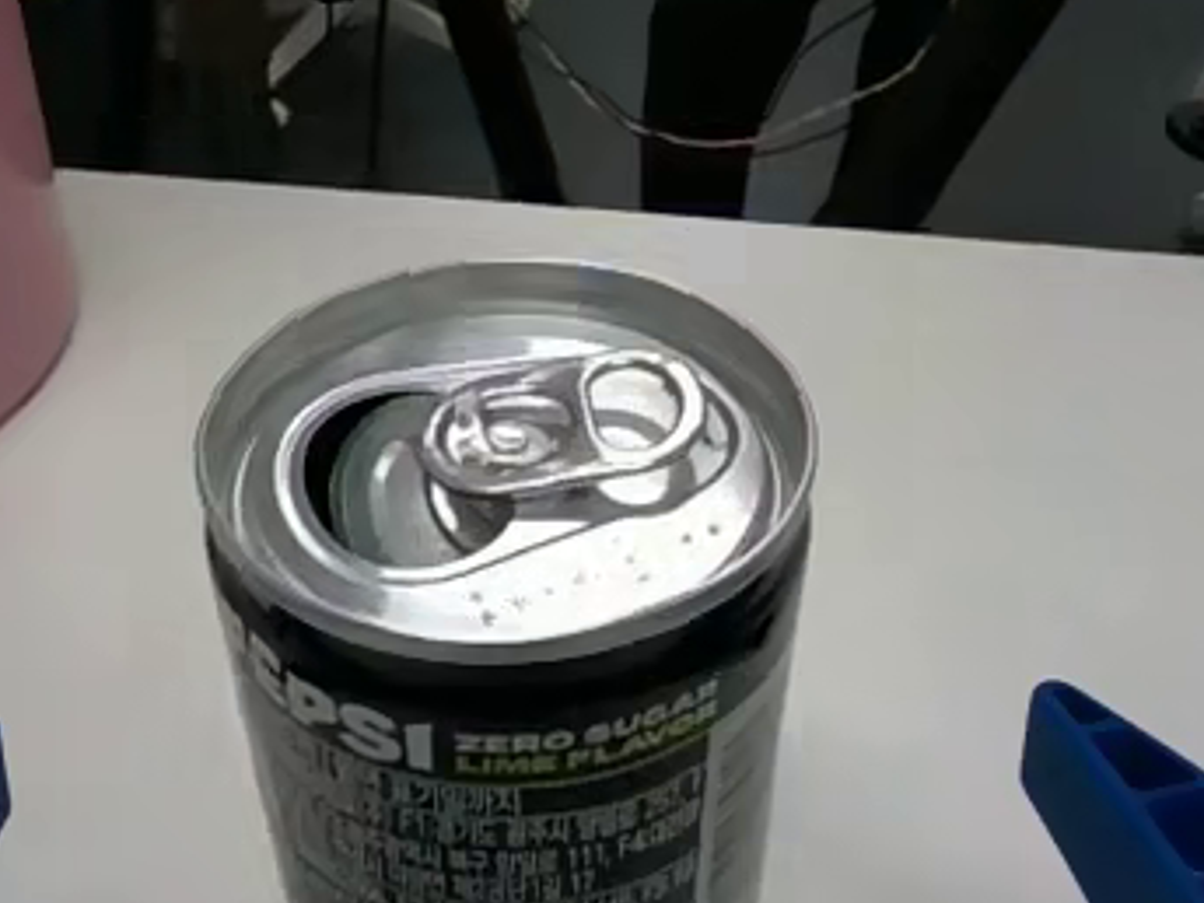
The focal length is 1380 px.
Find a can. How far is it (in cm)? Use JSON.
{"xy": [512, 638], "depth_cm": 9.7}
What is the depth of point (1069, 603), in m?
0.238
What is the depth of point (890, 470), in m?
0.269
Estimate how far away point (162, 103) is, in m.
0.965
